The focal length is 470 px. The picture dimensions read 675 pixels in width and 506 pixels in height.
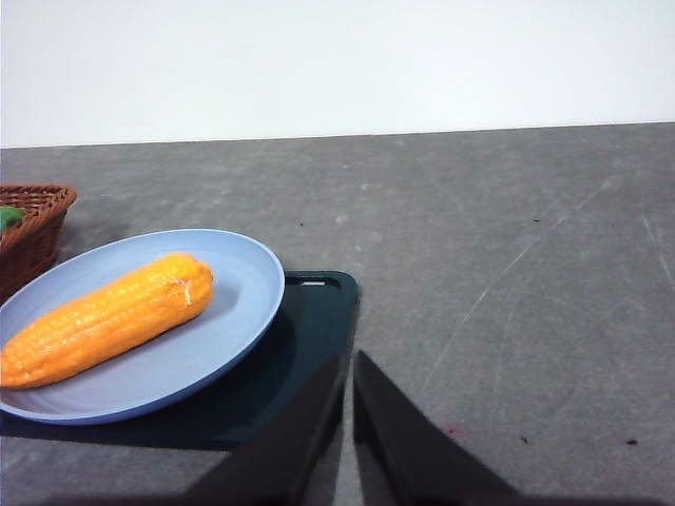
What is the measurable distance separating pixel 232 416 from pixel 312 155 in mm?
444

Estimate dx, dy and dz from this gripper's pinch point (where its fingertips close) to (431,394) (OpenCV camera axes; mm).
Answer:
(49, 54, 154)

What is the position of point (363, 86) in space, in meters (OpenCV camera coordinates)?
(0.024, -0.232, 0.670)

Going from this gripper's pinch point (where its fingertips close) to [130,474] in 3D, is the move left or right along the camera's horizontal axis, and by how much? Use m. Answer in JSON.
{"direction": "left", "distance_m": 0.112}

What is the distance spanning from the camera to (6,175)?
0.669 m

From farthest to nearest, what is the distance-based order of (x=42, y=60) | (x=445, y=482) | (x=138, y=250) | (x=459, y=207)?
(x=42, y=60), (x=459, y=207), (x=138, y=250), (x=445, y=482)

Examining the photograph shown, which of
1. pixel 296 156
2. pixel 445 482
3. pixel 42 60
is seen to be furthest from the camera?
pixel 42 60

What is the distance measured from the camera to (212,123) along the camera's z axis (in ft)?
2.371

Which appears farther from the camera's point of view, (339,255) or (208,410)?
(339,255)

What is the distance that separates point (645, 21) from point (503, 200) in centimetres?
33.7

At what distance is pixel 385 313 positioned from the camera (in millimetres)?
344

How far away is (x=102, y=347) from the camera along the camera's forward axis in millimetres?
293

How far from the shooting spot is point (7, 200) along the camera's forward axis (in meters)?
0.447

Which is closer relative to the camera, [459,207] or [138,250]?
[138,250]

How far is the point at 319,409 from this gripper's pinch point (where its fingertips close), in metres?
0.035

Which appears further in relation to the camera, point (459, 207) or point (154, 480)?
point (459, 207)

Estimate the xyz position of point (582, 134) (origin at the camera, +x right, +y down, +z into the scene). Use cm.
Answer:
(31.8, -15.8, 64.2)

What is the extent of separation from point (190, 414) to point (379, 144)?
0.482 meters

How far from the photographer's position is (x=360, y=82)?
2.190 feet

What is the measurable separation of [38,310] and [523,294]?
0.355 m

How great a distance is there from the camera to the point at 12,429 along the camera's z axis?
275 millimetres

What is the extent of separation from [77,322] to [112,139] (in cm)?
55.4

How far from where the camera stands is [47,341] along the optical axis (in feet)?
0.925

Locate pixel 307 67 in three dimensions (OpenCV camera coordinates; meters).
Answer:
(-0.054, -0.256, 0.665)

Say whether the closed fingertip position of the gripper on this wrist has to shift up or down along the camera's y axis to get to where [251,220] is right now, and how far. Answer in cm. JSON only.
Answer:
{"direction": "up", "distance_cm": 6.1}

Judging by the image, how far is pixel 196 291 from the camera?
0.320 meters

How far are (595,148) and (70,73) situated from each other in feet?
2.428
